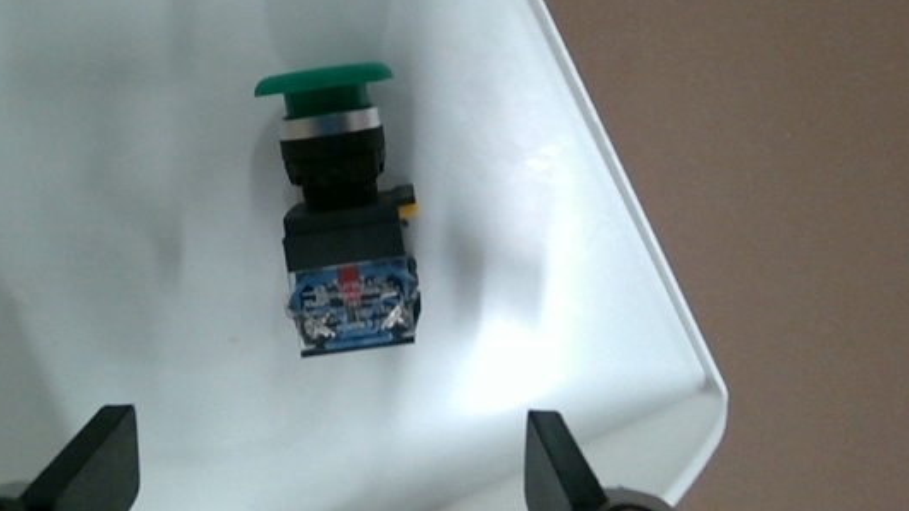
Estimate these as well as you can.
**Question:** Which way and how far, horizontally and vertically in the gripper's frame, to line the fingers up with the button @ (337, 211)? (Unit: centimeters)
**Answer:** 0.1 cm to the left, 5.0 cm up.

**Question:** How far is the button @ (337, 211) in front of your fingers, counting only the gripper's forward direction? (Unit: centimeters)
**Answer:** 2.4 cm.

